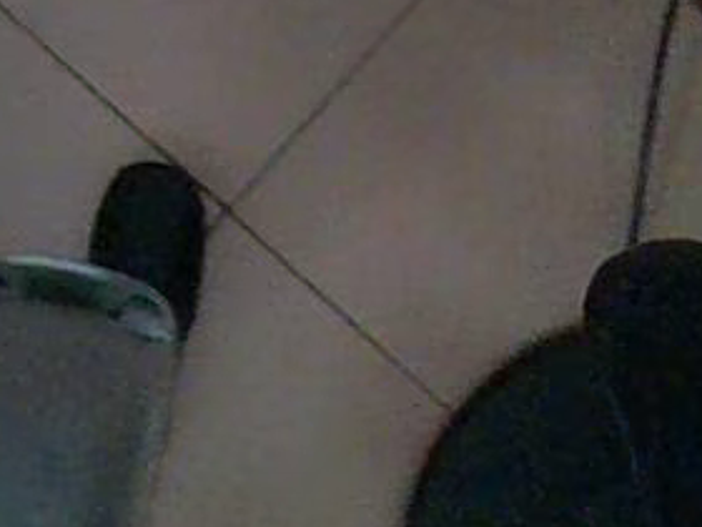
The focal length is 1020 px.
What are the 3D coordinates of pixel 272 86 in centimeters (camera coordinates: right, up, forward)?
(-5.1, 11.3, 64.0)

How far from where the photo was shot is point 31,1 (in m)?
0.609

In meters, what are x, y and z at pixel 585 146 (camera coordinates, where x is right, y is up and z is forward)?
(0.148, 0.076, 0.676)

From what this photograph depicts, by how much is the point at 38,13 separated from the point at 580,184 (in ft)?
1.198

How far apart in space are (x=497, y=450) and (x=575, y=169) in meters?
0.189

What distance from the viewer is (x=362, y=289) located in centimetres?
67.1

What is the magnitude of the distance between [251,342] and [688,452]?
587mm

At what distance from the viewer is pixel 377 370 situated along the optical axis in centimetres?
68.2

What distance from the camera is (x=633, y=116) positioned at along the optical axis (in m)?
0.678

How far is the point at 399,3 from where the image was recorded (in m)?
0.644

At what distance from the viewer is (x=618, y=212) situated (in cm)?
68.6

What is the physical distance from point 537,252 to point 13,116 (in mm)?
350

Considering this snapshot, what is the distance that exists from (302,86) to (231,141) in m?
0.057

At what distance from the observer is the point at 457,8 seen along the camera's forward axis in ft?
2.135

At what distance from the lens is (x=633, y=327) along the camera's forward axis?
9.8cm

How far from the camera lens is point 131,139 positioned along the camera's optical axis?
2.065 feet

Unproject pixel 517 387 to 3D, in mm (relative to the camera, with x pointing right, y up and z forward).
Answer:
(105, -80, 684)

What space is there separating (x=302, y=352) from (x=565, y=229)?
18.8 centimetres
